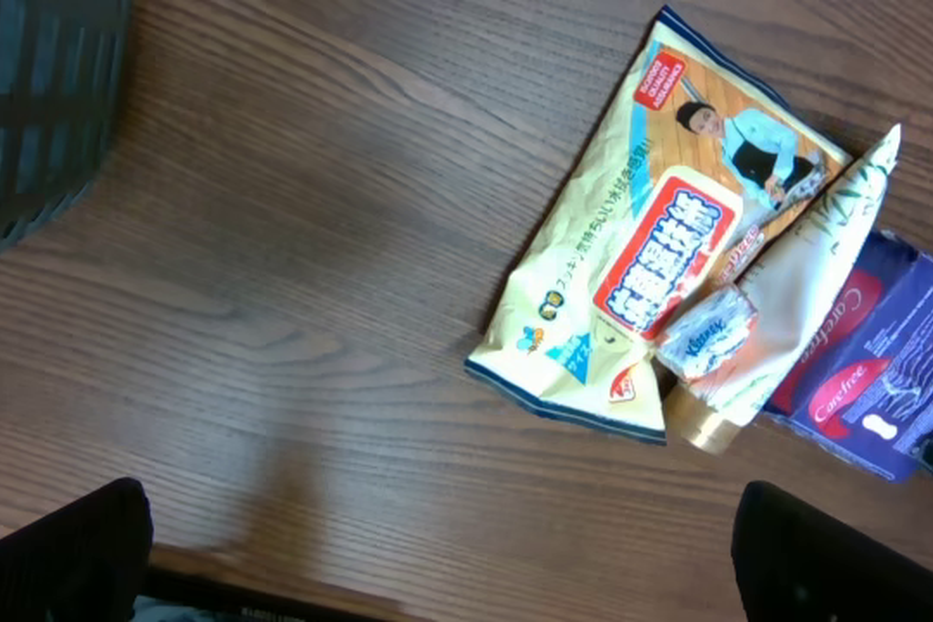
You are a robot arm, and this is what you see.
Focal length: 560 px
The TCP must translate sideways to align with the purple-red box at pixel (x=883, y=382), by 285 millimeters to the right.
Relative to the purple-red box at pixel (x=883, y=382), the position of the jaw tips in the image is lower.
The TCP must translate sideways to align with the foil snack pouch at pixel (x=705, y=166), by 156 millimeters to the right.
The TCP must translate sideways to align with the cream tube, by 212 millimeters to the right.
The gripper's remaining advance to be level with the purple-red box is 227 millimeters.
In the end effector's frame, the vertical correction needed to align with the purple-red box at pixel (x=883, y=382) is 123 millimeters down.
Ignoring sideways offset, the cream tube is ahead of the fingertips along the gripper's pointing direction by 236 millimeters.
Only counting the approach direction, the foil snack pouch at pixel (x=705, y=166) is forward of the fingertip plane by 256 millimeters.
